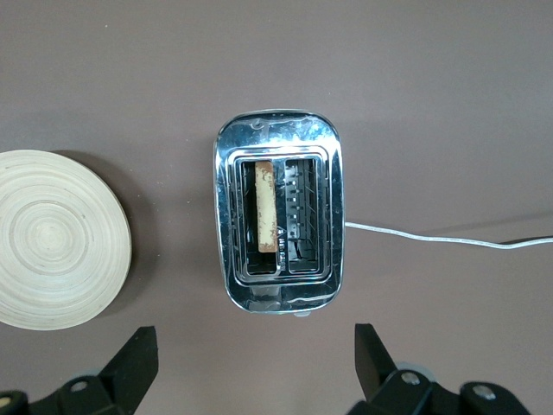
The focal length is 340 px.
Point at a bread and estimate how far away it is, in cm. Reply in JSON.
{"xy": [266, 216], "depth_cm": 39.3}
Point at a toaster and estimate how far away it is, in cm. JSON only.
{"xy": [279, 172], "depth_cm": 39.6}
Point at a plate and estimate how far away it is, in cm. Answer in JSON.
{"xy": [56, 240], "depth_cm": 55.8}
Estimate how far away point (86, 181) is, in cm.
53.0
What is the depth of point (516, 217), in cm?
59.4
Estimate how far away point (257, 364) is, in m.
0.630
